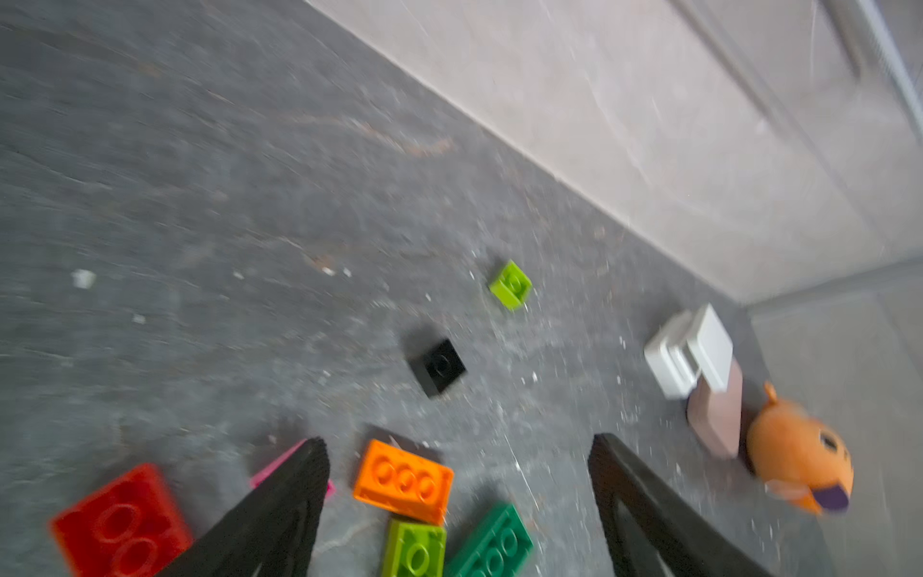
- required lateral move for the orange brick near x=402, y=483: Left
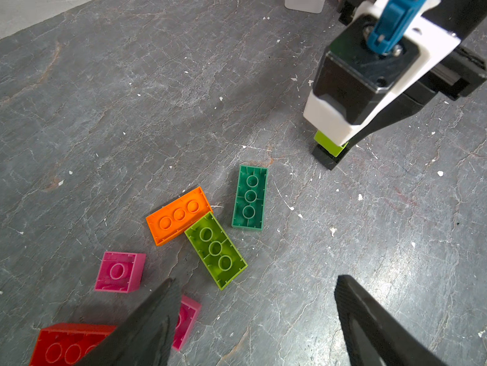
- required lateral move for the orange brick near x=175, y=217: Left
